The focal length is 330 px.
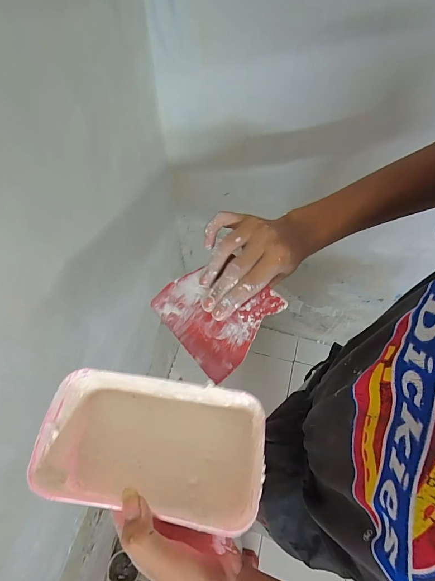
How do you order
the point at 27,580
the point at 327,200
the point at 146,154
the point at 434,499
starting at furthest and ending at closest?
the point at 146,154 > the point at 27,580 > the point at 327,200 > the point at 434,499

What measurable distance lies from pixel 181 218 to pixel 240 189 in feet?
0.742

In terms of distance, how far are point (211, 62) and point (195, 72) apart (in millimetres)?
44

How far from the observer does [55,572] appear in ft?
2.120

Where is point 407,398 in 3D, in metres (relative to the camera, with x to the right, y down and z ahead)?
(0.132, 0.076, 0.224)

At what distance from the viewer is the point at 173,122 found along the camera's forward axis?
75.1 centimetres

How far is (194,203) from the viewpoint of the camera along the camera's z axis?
3.083ft

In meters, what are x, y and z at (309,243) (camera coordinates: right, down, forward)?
(0.105, -0.050, 0.385)

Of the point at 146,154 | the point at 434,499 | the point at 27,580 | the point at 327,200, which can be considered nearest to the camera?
the point at 434,499

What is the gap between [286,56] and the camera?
1.834 ft

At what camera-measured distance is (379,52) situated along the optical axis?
53.8 cm

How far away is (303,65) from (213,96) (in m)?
0.191

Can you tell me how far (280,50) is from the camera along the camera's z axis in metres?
0.553

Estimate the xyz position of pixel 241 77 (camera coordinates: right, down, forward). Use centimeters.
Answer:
(4.4, -37.2, 62.5)

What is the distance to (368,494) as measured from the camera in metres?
0.228

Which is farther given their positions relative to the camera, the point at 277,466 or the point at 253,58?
the point at 253,58

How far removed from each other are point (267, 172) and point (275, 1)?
1.110ft

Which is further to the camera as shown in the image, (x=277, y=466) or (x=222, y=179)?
(x=222, y=179)

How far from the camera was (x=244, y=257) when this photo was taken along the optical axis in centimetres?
33.7

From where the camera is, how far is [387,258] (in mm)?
902

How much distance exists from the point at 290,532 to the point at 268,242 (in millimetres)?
423

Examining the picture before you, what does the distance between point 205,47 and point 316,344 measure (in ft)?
3.901

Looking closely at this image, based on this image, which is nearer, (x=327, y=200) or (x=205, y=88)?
(x=327, y=200)
